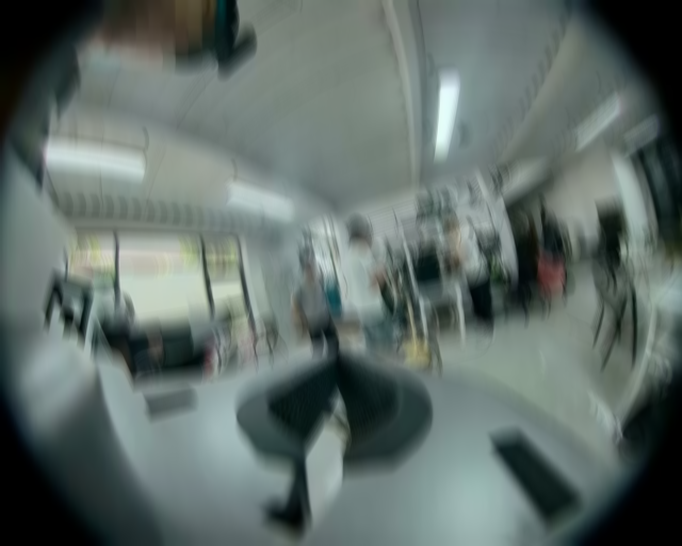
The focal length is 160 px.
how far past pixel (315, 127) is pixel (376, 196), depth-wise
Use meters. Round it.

1.9

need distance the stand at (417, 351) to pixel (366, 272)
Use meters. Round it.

0.7

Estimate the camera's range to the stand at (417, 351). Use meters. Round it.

0.8

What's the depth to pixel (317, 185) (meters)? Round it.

2.5

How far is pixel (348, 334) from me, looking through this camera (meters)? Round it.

3.0

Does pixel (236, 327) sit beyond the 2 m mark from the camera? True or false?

True.

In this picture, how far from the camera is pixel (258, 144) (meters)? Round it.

1.4

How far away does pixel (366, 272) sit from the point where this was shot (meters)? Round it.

1.3

